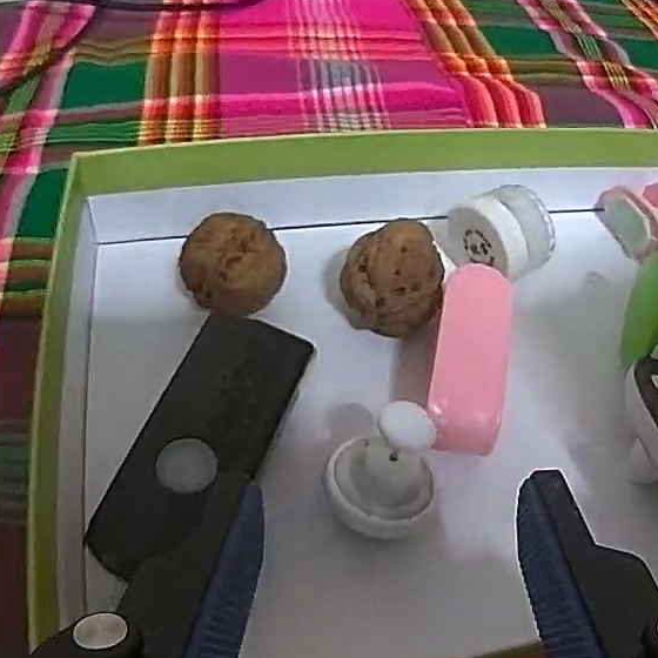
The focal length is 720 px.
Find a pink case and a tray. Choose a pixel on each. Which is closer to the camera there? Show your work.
Pink case: at (477, 300), depth ≈ 17.7 cm
Tray: at (346, 613), depth ≈ 14.5 cm
Compare the depths: 14.5 < 17.7
Answer: tray
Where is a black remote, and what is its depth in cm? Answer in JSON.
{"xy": [235, 380], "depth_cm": 15.5}
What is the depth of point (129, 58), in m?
0.28
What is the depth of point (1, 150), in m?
0.24
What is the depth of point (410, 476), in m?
0.15
